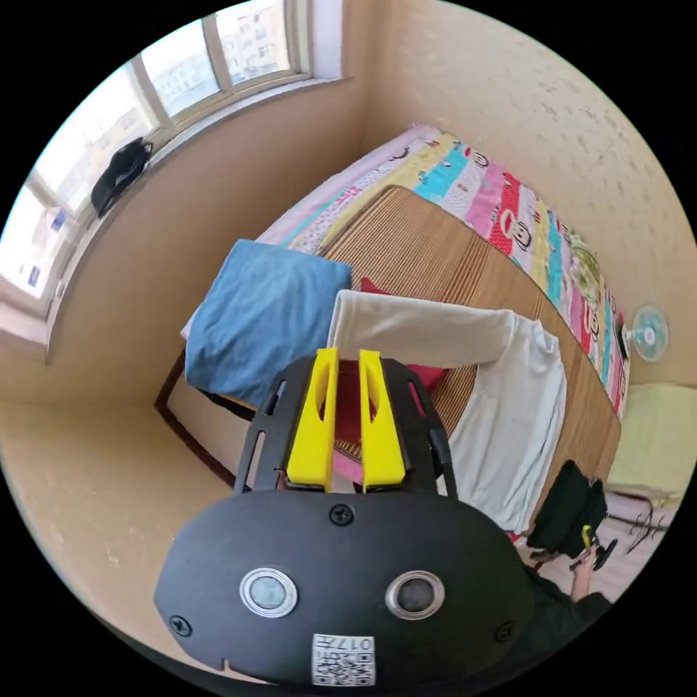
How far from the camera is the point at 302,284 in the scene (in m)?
0.479

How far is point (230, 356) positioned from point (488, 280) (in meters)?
0.874

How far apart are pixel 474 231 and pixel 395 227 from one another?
351 mm

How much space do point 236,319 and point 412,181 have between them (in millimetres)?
906

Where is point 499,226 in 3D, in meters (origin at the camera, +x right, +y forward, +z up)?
(0.672, 0.672, 0.588)

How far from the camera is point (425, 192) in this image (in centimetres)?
67.8

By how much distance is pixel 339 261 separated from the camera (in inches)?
24.11

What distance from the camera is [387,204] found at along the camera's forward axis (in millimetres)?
660

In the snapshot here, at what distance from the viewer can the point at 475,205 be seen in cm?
67.9

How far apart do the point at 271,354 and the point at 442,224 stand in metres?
0.769

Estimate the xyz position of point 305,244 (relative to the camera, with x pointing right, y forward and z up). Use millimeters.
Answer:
(-171, 663, 403)

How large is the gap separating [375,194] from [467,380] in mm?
794

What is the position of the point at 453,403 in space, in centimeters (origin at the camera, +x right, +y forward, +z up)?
(31.2, 57.7, -14.6)

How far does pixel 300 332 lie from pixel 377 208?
591 millimetres

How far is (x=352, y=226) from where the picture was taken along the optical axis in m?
0.646

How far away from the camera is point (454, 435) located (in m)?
0.561

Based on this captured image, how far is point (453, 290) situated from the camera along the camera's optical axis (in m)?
0.624

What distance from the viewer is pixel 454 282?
0.628 m

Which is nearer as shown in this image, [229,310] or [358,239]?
[229,310]

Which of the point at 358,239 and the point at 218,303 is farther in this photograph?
the point at 358,239
